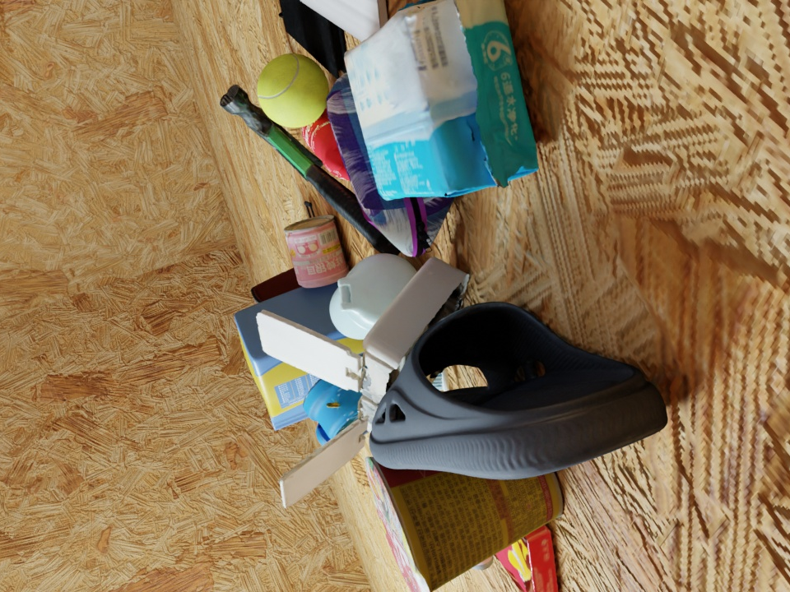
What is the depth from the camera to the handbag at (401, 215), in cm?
55.9
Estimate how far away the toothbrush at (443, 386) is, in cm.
68.9
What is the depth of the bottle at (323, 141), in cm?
71.7
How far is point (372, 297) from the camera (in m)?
0.67
